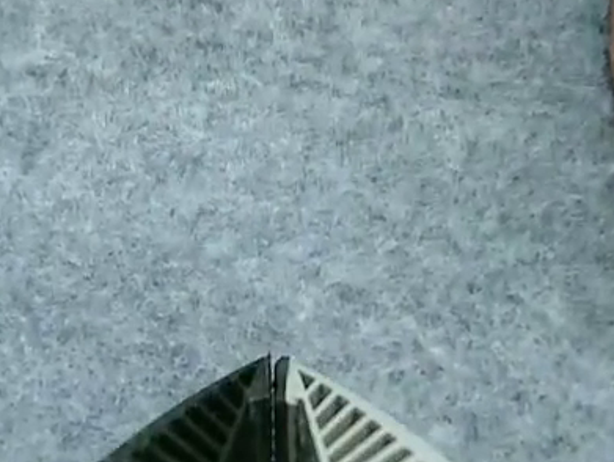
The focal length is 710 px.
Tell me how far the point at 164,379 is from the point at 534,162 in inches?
3.44

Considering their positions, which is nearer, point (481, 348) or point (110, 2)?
point (481, 348)

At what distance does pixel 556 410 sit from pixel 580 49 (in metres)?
0.08

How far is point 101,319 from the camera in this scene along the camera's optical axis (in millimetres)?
142

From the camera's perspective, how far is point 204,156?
15.0 cm

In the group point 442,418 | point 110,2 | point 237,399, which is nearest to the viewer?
point 237,399

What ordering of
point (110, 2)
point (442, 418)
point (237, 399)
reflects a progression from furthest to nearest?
point (110, 2), point (442, 418), point (237, 399)

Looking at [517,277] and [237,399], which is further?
[517,277]

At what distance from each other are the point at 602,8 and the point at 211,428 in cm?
12.1

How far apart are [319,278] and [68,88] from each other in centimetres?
6.9

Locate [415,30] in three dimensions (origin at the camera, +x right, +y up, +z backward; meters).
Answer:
(0.023, 0.043, -0.157)

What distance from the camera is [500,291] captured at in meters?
0.14

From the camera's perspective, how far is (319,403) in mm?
113

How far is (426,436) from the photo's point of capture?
13.5 cm

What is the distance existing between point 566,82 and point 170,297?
94mm

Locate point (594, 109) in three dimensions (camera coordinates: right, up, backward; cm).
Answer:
(6.0, 2.5, -15.1)

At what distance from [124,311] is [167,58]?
56 mm

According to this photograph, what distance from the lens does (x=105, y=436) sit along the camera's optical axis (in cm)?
13.6

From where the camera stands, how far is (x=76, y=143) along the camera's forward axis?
15.2 centimetres

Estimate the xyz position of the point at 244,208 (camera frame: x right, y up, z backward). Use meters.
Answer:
(-0.013, 0.005, -0.147)

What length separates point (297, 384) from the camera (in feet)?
0.38

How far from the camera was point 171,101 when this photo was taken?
6.06 inches
